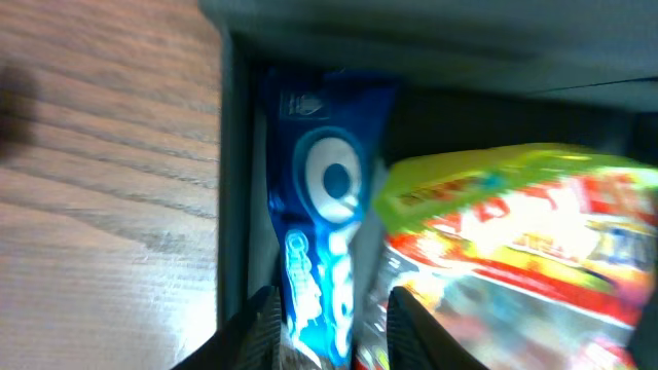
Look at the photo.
1. What's the camera depth reading for point (608,107)?
(a) 35.2cm (b) 7.7cm (c) 16.5cm (d) 3.6cm
(c)
2. Distance of point (613,105) from the lens?
(a) 4.8cm (b) 8.8cm (c) 16.3cm
(c)
3. From the camera, how far is point (506,181)?
(a) 13.0cm (b) 24.3cm (c) 45.2cm
(a)
4. Find the depth of point (315,117).
(a) 63.6cm (b) 37.8cm (c) 22.4cm (d) 13.3cm
(d)
5. Relative to the camera, is point (110,292) farther off than point (569,245)?
(a) No (b) Yes
(b)
